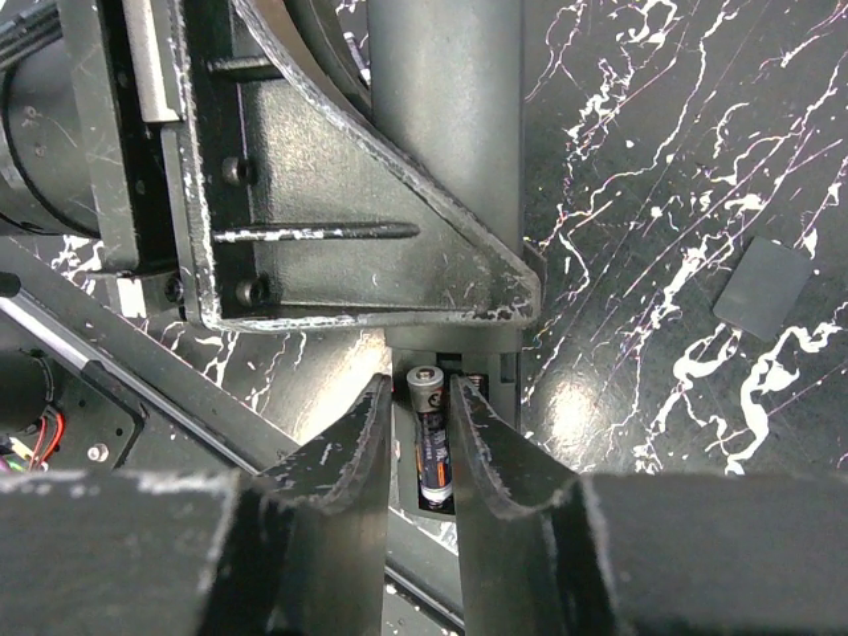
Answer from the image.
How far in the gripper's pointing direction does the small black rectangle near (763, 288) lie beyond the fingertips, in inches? 5.3 inches ahead.
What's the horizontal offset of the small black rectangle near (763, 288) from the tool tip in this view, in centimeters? Looks like 20.5 centimeters right.
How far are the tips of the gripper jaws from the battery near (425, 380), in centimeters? Around 1.0 centimeters, I'd say.
